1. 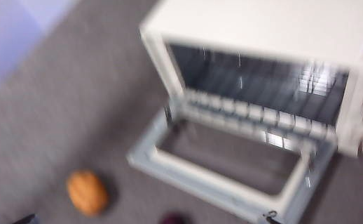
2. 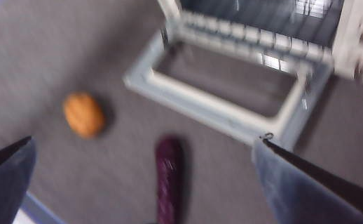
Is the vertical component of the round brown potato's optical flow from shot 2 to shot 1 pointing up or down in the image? down
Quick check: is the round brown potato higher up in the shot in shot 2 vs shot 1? yes
